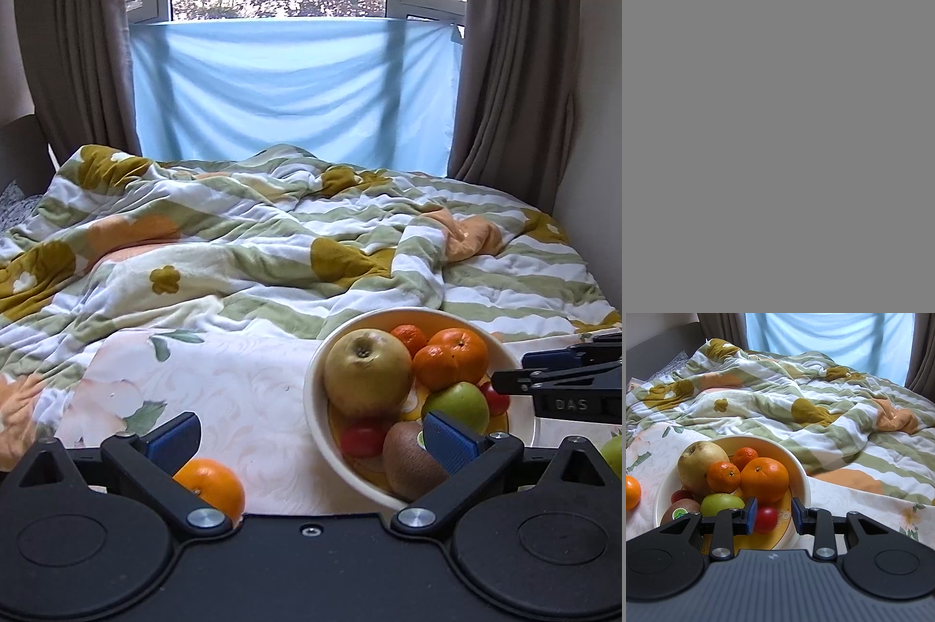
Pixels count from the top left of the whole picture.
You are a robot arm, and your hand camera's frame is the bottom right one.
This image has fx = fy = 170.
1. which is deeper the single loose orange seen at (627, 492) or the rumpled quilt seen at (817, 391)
rumpled quilt
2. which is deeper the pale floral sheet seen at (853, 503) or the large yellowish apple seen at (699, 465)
pale floral sheet
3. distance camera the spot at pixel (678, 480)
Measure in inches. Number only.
8.8
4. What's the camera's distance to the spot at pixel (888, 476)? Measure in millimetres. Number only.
412
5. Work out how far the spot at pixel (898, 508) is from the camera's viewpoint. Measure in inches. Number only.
8.1
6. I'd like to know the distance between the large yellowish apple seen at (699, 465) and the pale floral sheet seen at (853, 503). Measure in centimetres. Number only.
20.2
